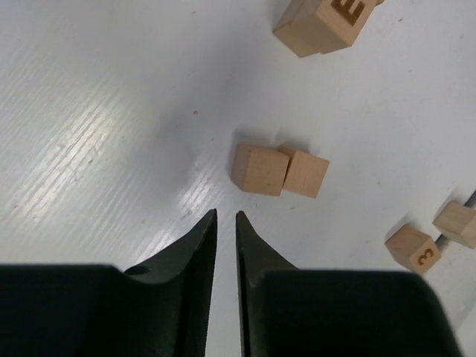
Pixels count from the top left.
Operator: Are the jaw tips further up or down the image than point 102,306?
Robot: up
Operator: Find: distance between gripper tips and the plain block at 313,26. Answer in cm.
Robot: about 11.8 cm
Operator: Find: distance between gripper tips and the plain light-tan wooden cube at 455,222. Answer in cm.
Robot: about 26.0 cm
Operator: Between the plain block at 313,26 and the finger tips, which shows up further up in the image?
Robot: the plain block at 313,26
